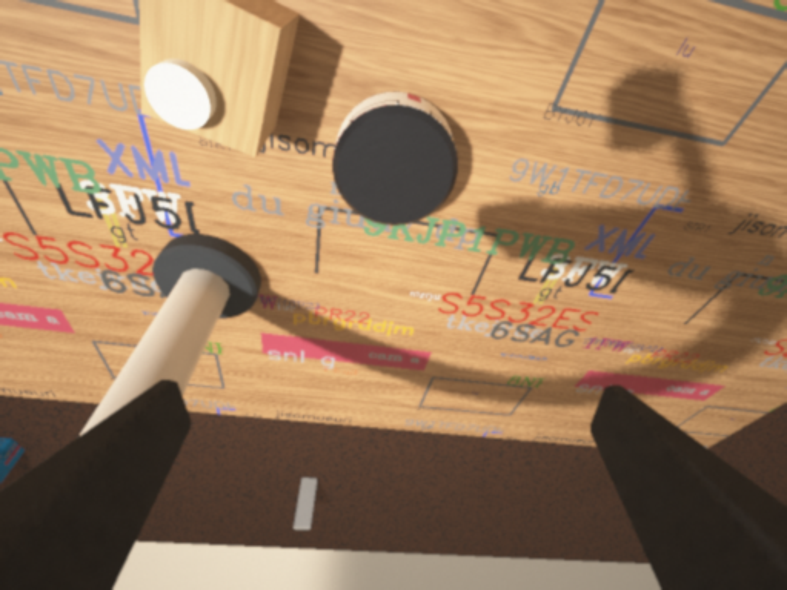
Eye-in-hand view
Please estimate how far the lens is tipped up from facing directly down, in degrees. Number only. 43
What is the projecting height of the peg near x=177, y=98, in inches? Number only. 0.4
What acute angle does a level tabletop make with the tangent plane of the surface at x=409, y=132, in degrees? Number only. 0
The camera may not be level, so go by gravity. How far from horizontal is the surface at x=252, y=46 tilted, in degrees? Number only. 0
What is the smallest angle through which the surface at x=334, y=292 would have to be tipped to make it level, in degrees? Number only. 0
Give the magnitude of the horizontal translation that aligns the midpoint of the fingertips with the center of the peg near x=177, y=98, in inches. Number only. 4.4
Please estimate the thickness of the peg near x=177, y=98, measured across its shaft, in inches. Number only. 1.2
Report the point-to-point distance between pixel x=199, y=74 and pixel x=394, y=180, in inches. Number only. 4.8
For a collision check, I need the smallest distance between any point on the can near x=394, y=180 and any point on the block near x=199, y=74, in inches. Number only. 1.6
